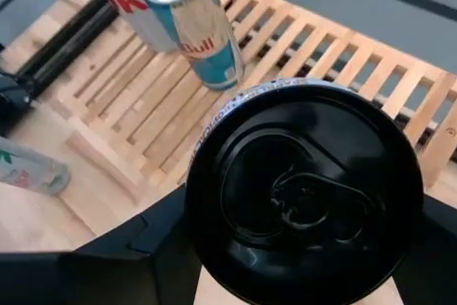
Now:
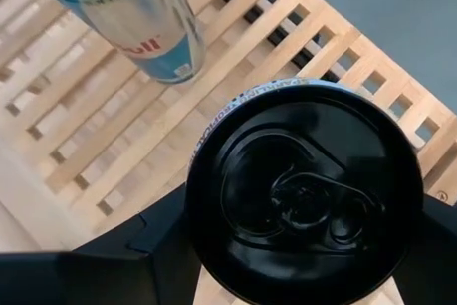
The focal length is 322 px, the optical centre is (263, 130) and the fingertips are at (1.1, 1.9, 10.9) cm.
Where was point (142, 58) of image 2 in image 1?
[203, 57]
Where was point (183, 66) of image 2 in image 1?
[230, 68]
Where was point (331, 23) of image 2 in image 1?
[332, 30]
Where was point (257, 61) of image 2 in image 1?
[283, 65]
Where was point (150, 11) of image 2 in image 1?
[207, 13]
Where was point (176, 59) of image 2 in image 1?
[225, 60]
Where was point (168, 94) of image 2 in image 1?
[221, 99]
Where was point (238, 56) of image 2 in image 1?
[269, 63]
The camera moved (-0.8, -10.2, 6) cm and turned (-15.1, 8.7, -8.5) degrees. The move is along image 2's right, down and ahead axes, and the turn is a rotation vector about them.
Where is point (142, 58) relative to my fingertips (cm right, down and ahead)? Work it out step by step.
Same point in image 1: (203, 57)
Lens distortion: small
Without the rotation = (203, 57) rotated by (15.1, -8.7, 8.5) degrees = (161, -59)
Parallax in y = -59 - 58 = -117 px
Pixels from centre = -59 - 130 = -189 px
Depth = (focal length × move down - pixels from centre × move ahead) / parallax = (322 × (-10.2) - (-189) × 6) / (-117) = (-3284.4 - (-1134)) / (-117) = -2150.4 / (-117) = 18.4 cm
Right of the camera = (x - centre x) × depth / focal length = (142 - 263) × 18.4 / 322 = -6.9 cm
Down from the camera = (y - centre y) × depth / focal length = (58 - 130) × 18.4 / 322 = -4.1 cm
Offset = (right, down, depth) - fingertips = (-6.9, -4.1, 18.4) - (1.1, 1.9, 10.9) = (-8.0, -6.0, 7.5) cm
Would the fingertips close on that exact spot? no
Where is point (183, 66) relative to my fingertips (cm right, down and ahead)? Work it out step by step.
Same point in image 1: (230, 68)
Lens distortion: small
Without the rotation = (230, 68) rotated by (15.1, -8.7, 8.5) degrees = (191, -39)
Parallax in y = -39 - 66 = -105 px
Pixels from centre = -39 - 130 = -169 px
Depth = (focal length × move down - pixels from centre × move ahead) / parallax = (322 × (-10.2) - (-169) × 6) / (-105) = (-3284.4 - (-1014)) / (-105) = -2270.4 / (-105) = 21.6 cm
Right of the camera = (x - centre x) × depth / focal length = (183 - 263) × 21.6 / 322 = -5.4 cm
Down from the camera = (y - centre y) × depth / focal length = (66 - 130) × 21.6 / 322 = -4.3 cm
Offset = (right, down, depth) - fingertips = (-5.4, -4.3, 21.6) - (1.1, 1.9, 10.9) = (-6.5, -6.2, 10.7) cm
Would the fingertips close on that exact spot? no
